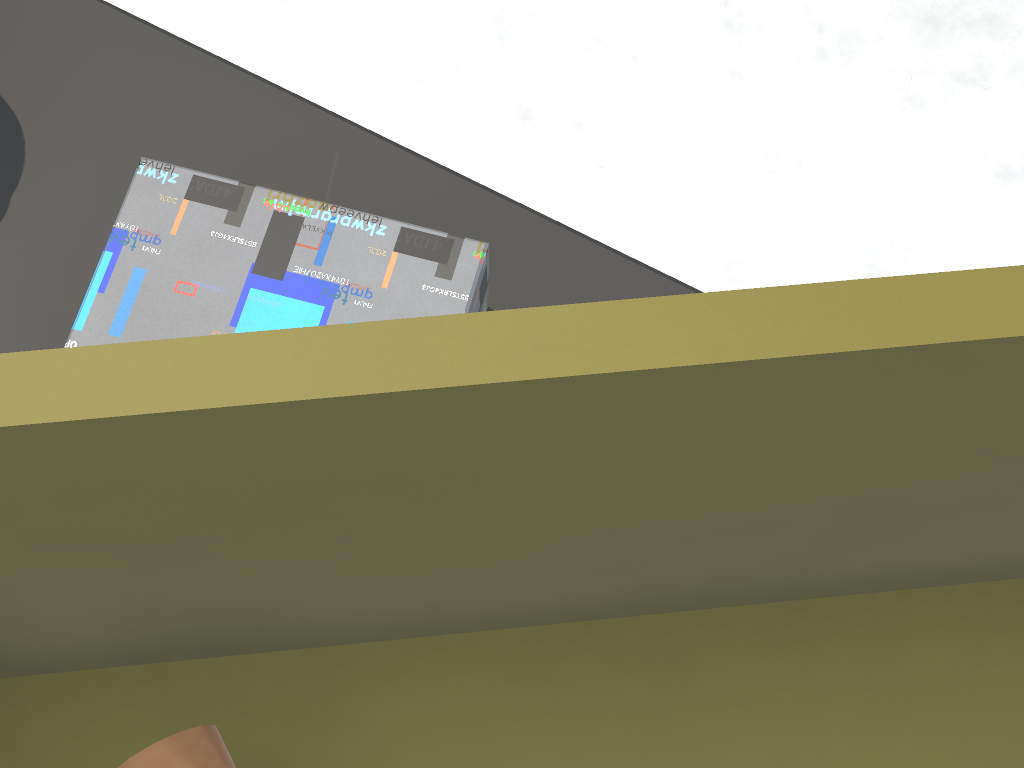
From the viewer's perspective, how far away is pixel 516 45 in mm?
1362

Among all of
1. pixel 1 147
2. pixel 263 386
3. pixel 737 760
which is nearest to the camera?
pixel 263 386

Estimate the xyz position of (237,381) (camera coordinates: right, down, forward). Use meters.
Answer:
(-0.034, 0.000, 0.178)

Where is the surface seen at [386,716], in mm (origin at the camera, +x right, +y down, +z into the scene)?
(-29, 76, 328)

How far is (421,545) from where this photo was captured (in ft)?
0.829

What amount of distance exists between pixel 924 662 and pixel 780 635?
1.34 inches

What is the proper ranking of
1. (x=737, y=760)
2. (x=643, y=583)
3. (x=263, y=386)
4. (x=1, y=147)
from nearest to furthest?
(x=263, y=386)
(x=643, y=583)
(x=737, y=760)
(x=1, y=147)

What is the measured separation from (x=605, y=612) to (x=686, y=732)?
0.033 m

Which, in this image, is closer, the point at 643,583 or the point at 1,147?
the point at 643,583

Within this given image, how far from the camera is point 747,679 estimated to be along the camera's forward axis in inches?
13.10

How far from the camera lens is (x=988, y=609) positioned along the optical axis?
0.339m

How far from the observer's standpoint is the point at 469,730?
1.074ft

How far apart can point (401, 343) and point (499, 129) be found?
1.172 metres

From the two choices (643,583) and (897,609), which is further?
(897,609)

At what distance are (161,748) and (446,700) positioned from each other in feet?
0.226

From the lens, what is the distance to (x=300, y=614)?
29.7cm

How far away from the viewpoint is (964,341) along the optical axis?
182 mm

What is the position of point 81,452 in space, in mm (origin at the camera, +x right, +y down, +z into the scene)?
(-56, 9, 188)

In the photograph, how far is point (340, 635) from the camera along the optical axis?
323 mm

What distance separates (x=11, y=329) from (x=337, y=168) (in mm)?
93

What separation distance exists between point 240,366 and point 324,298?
0.149m

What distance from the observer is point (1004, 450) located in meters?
0.233

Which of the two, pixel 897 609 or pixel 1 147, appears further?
pixel 1 147
